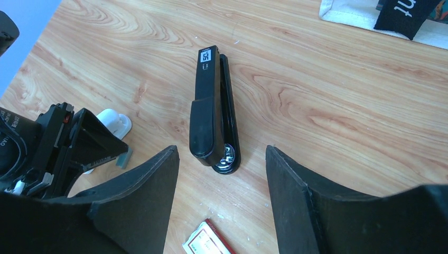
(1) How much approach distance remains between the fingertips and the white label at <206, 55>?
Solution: 15.4 centimetres
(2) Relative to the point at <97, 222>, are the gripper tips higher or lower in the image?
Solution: Higher
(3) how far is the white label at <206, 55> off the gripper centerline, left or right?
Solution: Left by 1.3 centimetres
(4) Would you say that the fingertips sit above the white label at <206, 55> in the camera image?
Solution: No
